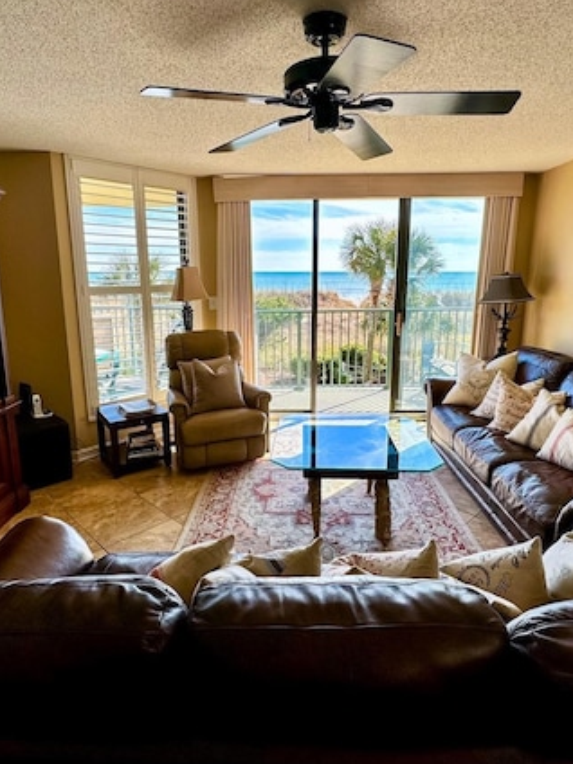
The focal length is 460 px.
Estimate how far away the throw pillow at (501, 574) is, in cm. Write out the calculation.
Opposite edges: (442, 572), (542, 546)
Actual span ≈ 26.4 cm
Apparent span = √((542 - 442)² + (572 - 546)²) = 103 px
Depth = focal length · actual span / apparent span = 460 · 26.4 / 103 = 117.9 cm
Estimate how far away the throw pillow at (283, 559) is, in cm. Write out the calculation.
Opposite edges: (234, 560), (322, 558)
Actual span ≈ 24.1 cm
Apparent span = √((322 - 234)² + (560 - 558)²) = 88 px
Depth = focal length · actual span / apparent span = 460 · 24.1 / 88 = 126.0 cm
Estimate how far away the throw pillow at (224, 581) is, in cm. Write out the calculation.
Opposite edges: (191, 599), (258, 576)
Actual span ≈ 16.9 cm
Apparent span = √((258 - 191)² + (599 - 576)²) = 71 px
Depth = focal length · actual span / apparent span = 460 · 16.9 / 71 = 109.5 cm
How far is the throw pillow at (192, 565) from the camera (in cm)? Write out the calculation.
Opposite edges: (175, 592), (233, 534)
Actual span ≈ 22.1 cm
Apparent span = √((233 - 175)² + (592 - 534)²) = 82 px
Depth = focal length · actual span / apparent span = 460 · 22.1 / 82 = 124.0 cm
